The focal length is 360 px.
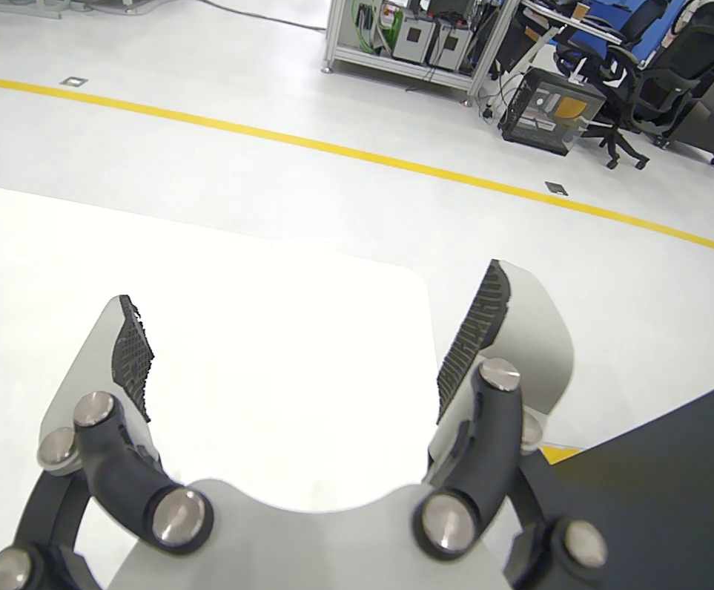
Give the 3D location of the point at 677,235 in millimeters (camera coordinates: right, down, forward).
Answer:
(1892, -348, 2169)

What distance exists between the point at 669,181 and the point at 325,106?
102.93 inches

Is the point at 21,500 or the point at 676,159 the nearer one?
the point at 21,500

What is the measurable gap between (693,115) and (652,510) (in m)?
3.741

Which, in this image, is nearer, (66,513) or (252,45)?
(66,513)

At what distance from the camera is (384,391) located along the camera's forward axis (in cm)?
34.5

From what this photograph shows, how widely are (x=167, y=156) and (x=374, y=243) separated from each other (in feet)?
3.426

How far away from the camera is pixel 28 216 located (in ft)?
1.204

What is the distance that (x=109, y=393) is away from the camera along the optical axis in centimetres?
7.8

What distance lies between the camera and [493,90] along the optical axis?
268.9 centimetres

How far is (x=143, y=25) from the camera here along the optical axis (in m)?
2.466

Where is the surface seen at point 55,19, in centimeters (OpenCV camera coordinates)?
(-233.3, -213.6, 228.6)

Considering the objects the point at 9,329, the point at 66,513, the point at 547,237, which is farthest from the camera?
the point at 547,237

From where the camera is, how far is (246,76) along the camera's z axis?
2226mm

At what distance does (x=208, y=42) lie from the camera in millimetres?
2478

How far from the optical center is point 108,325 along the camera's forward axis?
96mm

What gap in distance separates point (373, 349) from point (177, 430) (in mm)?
193

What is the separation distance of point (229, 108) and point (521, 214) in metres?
1.714

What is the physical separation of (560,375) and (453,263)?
1.478 m

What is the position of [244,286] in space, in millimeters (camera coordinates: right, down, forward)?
(-129, -8, 382)

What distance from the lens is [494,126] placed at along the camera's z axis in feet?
8.428

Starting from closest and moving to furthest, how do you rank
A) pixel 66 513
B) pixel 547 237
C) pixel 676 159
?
1. pixel 66 513
2. pixel 547 237
3. pixel 676 159

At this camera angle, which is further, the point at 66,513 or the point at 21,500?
the point at 21,500
